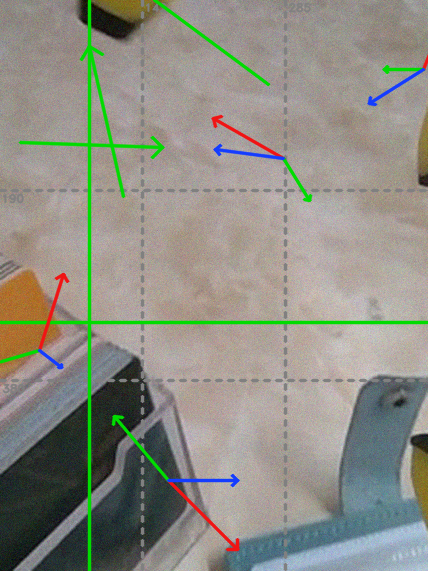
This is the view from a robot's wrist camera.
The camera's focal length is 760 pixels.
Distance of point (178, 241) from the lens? 13.4 inches.
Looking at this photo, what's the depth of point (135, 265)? 12.8 inches.
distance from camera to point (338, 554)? 8.4 inches.
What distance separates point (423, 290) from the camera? 13.2 inches.
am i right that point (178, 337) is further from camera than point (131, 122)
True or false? False.
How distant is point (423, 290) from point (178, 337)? 4.5 inches.
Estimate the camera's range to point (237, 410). 10.6 inches.
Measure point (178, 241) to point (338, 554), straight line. 6.6 inches.
